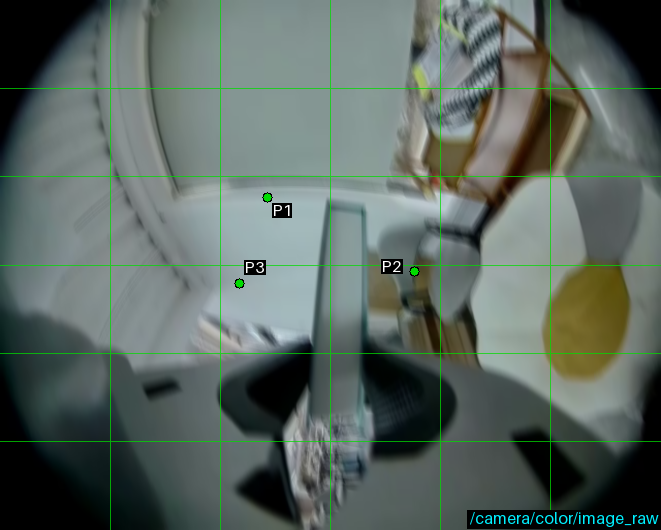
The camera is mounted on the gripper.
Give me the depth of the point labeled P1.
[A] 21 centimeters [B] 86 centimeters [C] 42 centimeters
[B] 86 centimeters
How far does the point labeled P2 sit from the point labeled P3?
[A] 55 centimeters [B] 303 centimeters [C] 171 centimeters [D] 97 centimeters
[C] 171 centimeters
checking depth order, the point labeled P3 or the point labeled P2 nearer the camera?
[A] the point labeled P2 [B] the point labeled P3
[A] the point labeled P2
